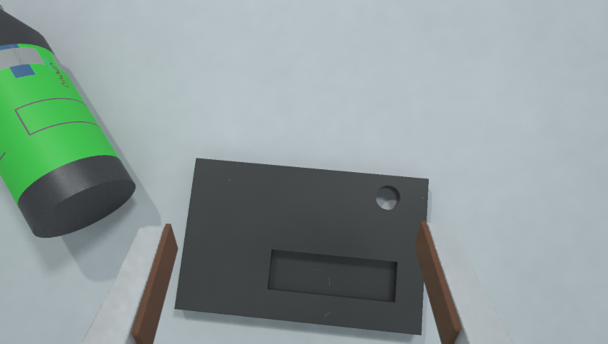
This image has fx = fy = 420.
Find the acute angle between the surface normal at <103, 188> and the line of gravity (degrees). around 90 degrees
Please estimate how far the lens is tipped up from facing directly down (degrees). around 10 degrees
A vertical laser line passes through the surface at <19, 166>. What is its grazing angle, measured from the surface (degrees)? around 75 degrees
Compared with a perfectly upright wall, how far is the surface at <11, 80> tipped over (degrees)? around 67 degrees
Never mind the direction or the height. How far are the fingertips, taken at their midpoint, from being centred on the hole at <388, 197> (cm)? around 4.9 cm
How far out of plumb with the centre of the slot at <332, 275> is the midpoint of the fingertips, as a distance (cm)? around 2.3 cm
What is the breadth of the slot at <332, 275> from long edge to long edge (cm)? around 2.0 cm
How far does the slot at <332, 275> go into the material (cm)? around 0.8 cm
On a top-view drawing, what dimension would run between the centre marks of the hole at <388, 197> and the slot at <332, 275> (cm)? around 5.0 cm
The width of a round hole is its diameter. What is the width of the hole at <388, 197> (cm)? around 1.3 cm
